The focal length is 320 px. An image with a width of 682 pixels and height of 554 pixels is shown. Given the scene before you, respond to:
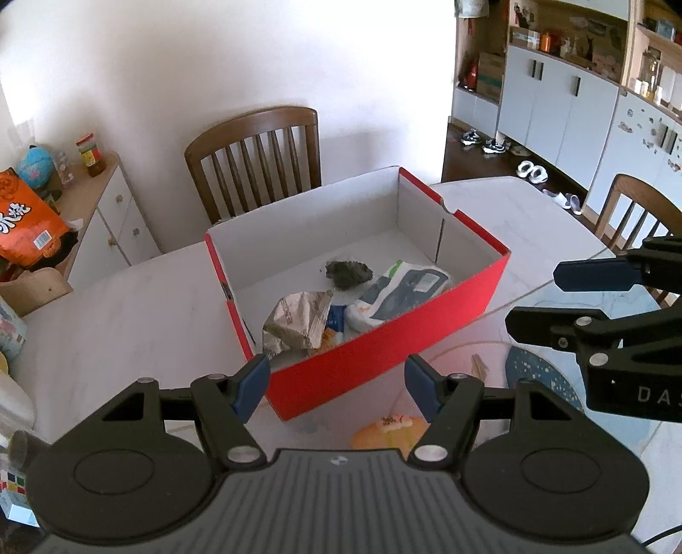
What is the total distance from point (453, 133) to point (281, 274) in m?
2.80

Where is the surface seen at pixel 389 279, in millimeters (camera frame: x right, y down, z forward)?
(64, -6, 394)

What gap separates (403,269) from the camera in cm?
39.7

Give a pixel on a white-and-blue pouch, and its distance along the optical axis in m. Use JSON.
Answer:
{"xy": [401, 294], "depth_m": 0.365}

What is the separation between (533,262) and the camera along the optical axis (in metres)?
0.44

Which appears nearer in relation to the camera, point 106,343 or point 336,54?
point 106,343

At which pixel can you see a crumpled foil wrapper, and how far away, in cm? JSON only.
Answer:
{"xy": [296, 322], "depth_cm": 32.3}

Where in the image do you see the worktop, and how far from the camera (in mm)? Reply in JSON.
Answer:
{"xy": [128, 324], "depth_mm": 400}

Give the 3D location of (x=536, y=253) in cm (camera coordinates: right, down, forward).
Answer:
(32.6, -5.0, 45.2)

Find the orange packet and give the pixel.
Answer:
(28, 223)

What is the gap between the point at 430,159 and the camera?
1331 millimetres

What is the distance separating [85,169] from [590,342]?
1220 millimetres

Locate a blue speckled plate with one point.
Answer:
(541,375)

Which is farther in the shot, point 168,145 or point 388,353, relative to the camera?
point 168,145

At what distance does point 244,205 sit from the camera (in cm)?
107.2

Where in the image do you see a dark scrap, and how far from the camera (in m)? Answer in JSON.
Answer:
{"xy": [348, 273], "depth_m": 0.398}

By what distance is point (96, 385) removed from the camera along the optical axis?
0.33 metres

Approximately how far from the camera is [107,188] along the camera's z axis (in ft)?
2.35

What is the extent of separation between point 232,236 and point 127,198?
78.3 cm

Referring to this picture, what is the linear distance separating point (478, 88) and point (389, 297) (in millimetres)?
2793

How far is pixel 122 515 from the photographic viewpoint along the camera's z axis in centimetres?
3.5

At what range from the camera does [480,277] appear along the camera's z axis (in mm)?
290

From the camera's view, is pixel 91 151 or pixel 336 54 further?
pixel 336 54
